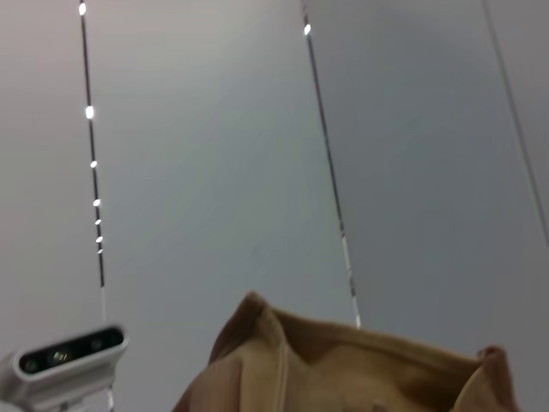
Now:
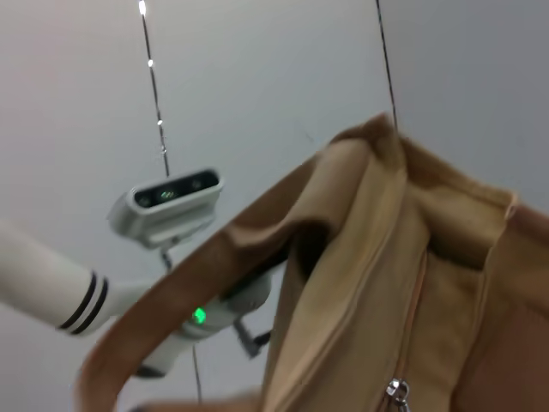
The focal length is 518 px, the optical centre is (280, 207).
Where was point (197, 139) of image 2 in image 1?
[139, 257]
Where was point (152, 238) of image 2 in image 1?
[36, 405]
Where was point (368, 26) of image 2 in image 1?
[316, 151]
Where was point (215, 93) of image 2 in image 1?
[161, 211]
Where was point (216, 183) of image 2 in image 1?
[120, 341]
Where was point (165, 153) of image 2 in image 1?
[103, 271]
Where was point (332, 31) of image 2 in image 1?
[281, 154]
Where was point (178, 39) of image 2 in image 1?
[127, 158]
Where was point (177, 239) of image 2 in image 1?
[67, 405]
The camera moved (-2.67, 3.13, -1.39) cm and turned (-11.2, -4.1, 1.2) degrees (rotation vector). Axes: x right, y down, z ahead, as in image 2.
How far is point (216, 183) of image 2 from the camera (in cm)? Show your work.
Match in image 1: (120, 341)
Lens distortion: small
With the camera's turn undone = (120, 341) rotated by (11.2, 4.1, -1.2) degrees = (166, 238)
Shift in y = 238 - 183 = 55 px
Pixels from centre = 238 - 207 = 31 px
Depth = (focal length * move down - pixels from centre * move ahead) / shift = (518 * 3.13 - 31 * (-1.39)) / 55 = (1621.34 - (-43.09)) / 55 = 1664.43 / 55 = 30.3 cm
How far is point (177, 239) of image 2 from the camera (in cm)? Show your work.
Match in image 1: (67, 405)
Lens distortion: small
With the camera's turn undone = (67, 405) rotated by (11.2, 4.1, -1.2) degrees = (122, 296)
Shift in y = 296 - 239 = 57 px
Pixels from centre = 296 - 207 = 89 px
Depth = (focal length * move down - pixels from centre * move ahead) / shift = (518 * 3.13 - 89 * (-1.39)) / 57 = (1621.34 - (-123.71)) / 57 = 1745.05 / 57 = 30.6 cm
